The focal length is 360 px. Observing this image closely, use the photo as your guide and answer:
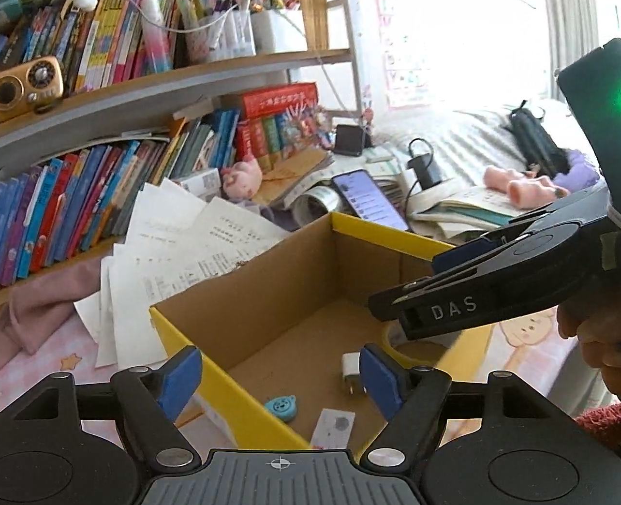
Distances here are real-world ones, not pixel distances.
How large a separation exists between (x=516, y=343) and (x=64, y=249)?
758mm

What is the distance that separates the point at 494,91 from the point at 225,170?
6.101 ft

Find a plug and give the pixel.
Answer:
(351,369)

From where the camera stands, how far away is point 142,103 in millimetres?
717

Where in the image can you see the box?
(208, 351)

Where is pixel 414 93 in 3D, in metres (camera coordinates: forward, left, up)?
(1.408, -0.457, 0.683)

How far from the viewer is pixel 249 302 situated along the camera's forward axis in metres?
0.369

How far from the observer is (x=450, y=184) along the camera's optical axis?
67.7 cm

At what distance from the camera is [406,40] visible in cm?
129.0

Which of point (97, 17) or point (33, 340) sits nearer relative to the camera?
point (33, 340)

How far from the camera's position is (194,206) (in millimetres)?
652

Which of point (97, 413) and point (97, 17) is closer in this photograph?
point (97, 413)

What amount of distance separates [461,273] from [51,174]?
677 millimetres

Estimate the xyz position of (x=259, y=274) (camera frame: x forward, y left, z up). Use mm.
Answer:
(370, 52, -23)

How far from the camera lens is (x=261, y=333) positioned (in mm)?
396

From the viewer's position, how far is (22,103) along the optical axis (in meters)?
0.407

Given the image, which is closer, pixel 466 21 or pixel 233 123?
pixel 233 123

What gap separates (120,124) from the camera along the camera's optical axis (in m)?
0.703

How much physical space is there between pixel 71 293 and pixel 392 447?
1.865ft
